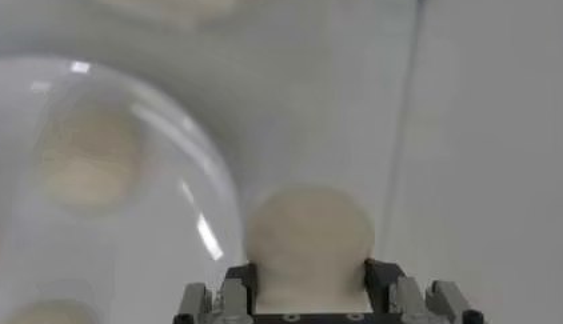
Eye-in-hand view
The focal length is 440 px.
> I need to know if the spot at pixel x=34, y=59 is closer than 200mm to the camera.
no
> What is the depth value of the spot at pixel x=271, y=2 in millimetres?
471mm
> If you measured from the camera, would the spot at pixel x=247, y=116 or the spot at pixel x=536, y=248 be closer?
the spot at pixel x=247, y=116
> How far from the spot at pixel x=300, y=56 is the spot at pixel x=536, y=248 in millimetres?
456mm
